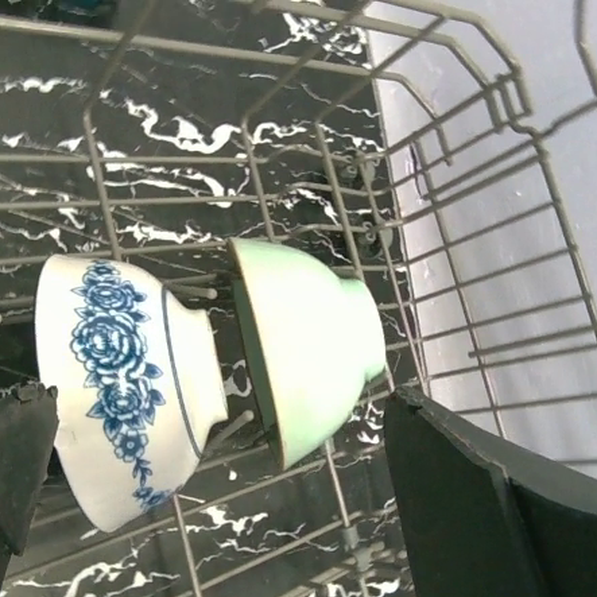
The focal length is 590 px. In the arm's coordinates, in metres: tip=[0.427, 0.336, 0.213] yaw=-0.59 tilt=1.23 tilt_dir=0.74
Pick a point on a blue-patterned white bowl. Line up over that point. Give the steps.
Blue-patterned white bowl: at (124, 344)
Where the gripper would land: (119, 425)
Offset right in the picture ≈ 0.000 m
Offset up in the picture ≈ 0.029 m
Picture right, in the arm's axes = (cos(yaw), sin(yaw)) = (cos(-0.59), sin(-0.59)) = (0.831, -0.556)
Picture up, in the arm's axes = (-sin(yaw), cos(yaw)) = (0.556, 0.831)
Move = offset right × picture right + offset up × picture up = 0.000 × (0.831, -0.556) + 0.029 × (0.556, 0.831) = (0.016, 0.024) m
New position = tip + move = (0.427, 0.336) + (0.016, 0.024) = (0.443, 0.360) m
Length of the move = √(0.016² + 0.024²) = 0.029 m
Lined up before moving (within 0.02 m)? 0.029 ≥ 0.02, so no
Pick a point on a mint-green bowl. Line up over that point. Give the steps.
Mint-green bowl: at (306, 310)
Where the gripper would land: (119, 425)
Offset right in the picture ≈ 0.085 m
Offset up in the picture ≈ 0.056 m
Picture right, in the arm's axes = (cos(yaw), sin(yaw)) = (cos(-0.59), sin(-0.59)) = (0.831, -0.556)
Picture up, in the arm's axes = (-sin(yaw), cos(yaw)) = (0.556, 0.831)
Move = offset right × picture right + offset up × picture up = 0.085 × (0.831, -0.556) + 0.056 × (0.556, 0.831) = (0.102, -0.001) m
New position = tip + move = (0.427, 0.336) + (0.102, -0.001) = (0.529, 0.335) m
Length of the move = √(0.102² + (-0.001)²) = 0.102 m
Lined up before moving (within 0.02 m)? 0.102 ≥ 0.02, so no
